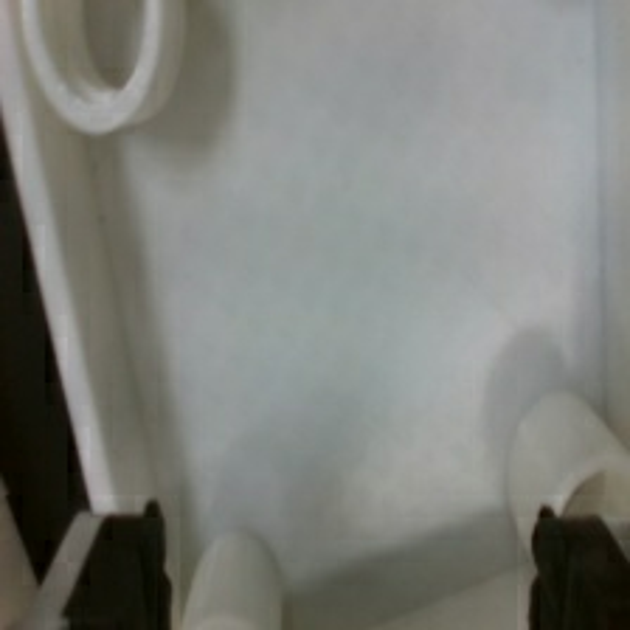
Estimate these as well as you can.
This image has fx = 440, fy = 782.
Estimate how far from the lens pixel column 91, row 127 is. I need it in millimeters. Digits only.
Answer:
109
Estimate the camera's range to pixel column 364, row 127. I need it in millimeters. Digits only.
Answer:
136
How far away from the viewer does pixel column 223, row 49 sit? I need it in millimeters. Digits only.
Answer:
131
Need depth of pixel column 57, row 125 from the camera. I need it in millimeters. Digits only.
Answer:
119
In this picture, how far from the camera is pixel column 575, row 440? I need it in millimeters. Digits only.
Answer:
141
Work out how far pixel column 589, row 493 is from the camera's viewpoint. I need it in millimeters. Digits only.
Answer:
147
Calculate the distance from pixel column 589, row 493 to pixel column 423, row 178. I need it in millimeters. Digits only.
Answer:
81
how far between pixel column 364, row 127 and pixel column 575, row 440
I need it in millimeters. Digits only.
Answer:
86
